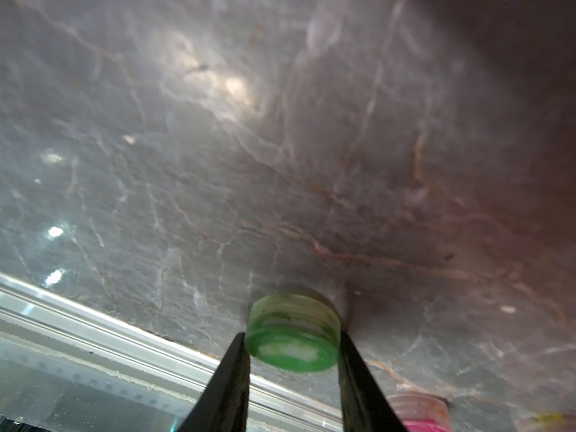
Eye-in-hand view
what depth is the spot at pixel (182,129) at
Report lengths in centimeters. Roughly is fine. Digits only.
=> 5
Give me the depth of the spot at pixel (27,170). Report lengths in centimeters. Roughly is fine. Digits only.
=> 7
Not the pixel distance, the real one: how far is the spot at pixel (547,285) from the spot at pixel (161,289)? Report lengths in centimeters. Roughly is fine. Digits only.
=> 12
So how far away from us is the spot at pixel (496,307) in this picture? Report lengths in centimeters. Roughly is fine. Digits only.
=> 7
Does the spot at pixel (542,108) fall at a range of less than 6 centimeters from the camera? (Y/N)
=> Y.
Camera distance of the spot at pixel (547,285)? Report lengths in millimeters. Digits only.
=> 62
